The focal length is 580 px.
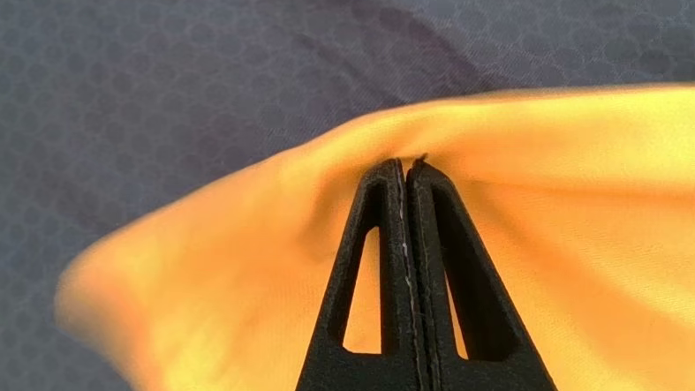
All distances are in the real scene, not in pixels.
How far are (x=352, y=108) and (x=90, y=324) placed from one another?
0.333 ft

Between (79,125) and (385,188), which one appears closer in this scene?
(385,188)

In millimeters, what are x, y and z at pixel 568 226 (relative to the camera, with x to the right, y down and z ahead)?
(54, 8, 141)

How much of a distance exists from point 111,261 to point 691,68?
16.8 centimetres

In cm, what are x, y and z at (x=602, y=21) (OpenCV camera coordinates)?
(6.5, -4.5, 14.7)

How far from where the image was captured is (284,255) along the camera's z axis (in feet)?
0.504

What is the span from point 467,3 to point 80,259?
0.135 meters

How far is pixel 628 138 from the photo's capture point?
0.137m

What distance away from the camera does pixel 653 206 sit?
14.0 cm

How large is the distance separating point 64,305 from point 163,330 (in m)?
0.037

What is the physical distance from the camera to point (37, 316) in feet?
0.586

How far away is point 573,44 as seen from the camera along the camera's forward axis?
5.82 inches

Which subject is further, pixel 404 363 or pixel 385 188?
pixel 385 188

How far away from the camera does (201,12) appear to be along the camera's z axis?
16.7 centimetres

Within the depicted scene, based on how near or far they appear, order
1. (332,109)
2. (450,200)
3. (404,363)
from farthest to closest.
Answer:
(332,109) → (450,200) → (404,363)

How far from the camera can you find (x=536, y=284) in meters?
0.141

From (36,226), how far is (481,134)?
137 mm

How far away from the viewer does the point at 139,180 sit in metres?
0.173

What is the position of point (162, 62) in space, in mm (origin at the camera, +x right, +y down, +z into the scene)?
(-55, -39, 170)

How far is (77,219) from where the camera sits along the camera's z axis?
177mm

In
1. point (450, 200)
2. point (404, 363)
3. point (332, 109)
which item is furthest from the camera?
point (332, 109)

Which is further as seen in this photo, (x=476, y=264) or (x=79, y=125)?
(x=79, y=125)
